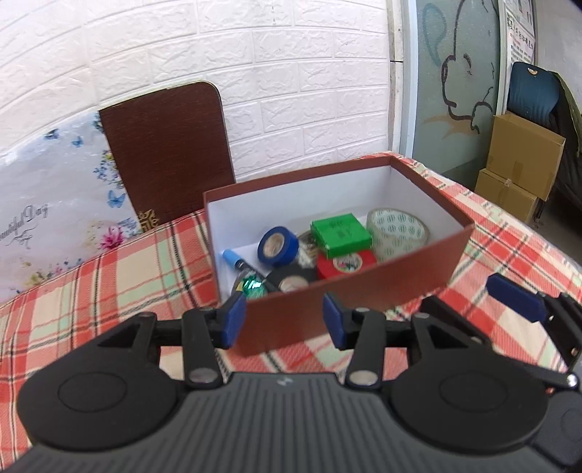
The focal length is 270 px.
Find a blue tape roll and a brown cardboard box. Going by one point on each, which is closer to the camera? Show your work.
Blue tape roll: at (277, 248), depth ~ 35.1 cm
Brown cardboard box: at (514, 199), depth ~ 87.7 cm
Compare the depths: 35.1 < 87.7
Answer: blue tape roll
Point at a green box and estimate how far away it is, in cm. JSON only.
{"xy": [340, 235], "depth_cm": 32.1}
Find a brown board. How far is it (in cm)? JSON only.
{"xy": [166, 138], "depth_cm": 41.2}
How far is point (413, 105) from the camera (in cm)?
64.5
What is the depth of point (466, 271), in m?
0.319
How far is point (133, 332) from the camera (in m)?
0.081
